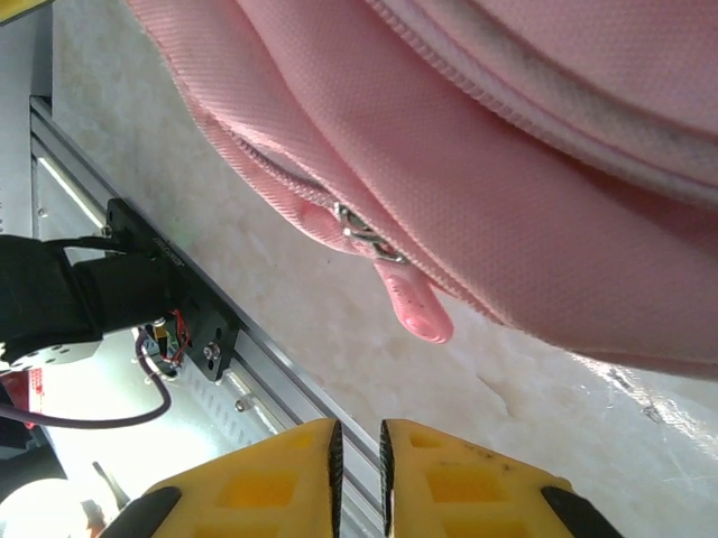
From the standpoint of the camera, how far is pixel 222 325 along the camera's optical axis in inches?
13.32

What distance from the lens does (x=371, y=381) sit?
26.4 centimetres

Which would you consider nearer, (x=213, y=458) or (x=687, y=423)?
(x=687, y=423)

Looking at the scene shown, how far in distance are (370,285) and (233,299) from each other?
5.28 inches

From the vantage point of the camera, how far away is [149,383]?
460 mm

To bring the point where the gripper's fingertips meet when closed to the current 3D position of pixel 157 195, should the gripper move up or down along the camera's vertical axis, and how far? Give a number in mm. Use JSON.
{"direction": "up", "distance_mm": 102}

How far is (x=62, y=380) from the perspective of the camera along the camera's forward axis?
65.5 centimetres

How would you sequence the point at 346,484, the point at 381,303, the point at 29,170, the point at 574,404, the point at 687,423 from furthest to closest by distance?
the point at 29,170, the point at 346,484, the point at 381,303, the point at 574,404, the point at 687,423

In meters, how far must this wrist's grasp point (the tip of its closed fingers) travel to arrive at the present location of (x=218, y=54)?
0.088

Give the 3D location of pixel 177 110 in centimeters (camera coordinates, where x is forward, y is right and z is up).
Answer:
(33.1, -13.7, 12.4)

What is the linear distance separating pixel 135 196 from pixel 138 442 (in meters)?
0.296

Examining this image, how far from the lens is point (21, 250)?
0.291m

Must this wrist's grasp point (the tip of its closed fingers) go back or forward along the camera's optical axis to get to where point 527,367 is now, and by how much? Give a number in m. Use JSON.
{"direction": "forward", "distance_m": 0.108}

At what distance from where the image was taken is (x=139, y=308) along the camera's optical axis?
0.349 m

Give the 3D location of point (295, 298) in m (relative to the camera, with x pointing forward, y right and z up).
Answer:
(0.291, -0.042, -0.016)

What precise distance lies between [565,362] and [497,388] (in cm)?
3.6

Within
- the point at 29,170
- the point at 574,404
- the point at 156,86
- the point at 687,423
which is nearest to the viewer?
the point at 687,423

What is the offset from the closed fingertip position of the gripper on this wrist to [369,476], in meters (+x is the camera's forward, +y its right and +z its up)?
(0.185, 0.006, -0.093)

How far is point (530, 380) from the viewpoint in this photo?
202 millimetres

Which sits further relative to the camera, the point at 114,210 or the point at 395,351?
the point at 114,210

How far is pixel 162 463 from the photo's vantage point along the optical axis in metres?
0.484

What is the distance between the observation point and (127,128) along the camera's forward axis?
1.262 feet

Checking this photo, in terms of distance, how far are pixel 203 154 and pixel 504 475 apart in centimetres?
31.3

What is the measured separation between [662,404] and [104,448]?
65.9 cm

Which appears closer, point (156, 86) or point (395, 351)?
point (395, 351)

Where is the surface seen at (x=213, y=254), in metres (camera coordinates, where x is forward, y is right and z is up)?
(0.341, -0.112, 0.015)
